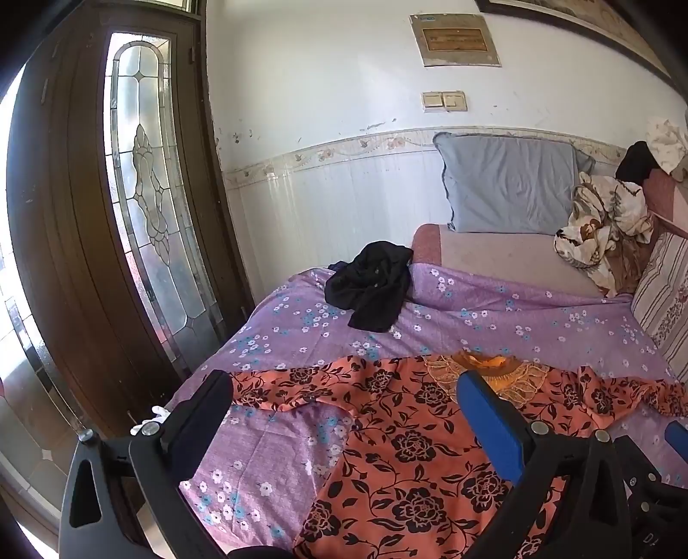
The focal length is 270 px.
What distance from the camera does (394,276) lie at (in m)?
0.827

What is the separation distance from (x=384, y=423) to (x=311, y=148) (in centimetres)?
103.9

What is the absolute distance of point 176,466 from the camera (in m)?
0.055

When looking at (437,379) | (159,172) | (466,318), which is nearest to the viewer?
(437,379)

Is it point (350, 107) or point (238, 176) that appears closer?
point (350, 107)

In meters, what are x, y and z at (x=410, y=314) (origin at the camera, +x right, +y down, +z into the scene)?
(0.195, 0.056, 0.737)

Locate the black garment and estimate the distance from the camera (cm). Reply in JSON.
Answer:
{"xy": [370, 288], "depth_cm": 77.7}

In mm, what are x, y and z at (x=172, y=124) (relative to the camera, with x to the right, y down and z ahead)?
(-716, -718, 756)

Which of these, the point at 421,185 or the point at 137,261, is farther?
the point at 421,185

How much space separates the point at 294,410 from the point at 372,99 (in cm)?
107.6

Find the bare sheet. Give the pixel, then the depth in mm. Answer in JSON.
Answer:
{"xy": [473, 310], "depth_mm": 721}

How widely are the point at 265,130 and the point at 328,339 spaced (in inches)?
38.08

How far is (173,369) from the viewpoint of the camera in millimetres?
840

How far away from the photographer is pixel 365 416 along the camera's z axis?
429 mm

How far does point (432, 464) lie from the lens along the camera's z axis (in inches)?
12.76

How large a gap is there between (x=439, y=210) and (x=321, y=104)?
65.6cm

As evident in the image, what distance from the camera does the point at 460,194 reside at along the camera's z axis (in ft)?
2.584

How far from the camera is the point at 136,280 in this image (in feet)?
2.336

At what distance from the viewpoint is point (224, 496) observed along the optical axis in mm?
304
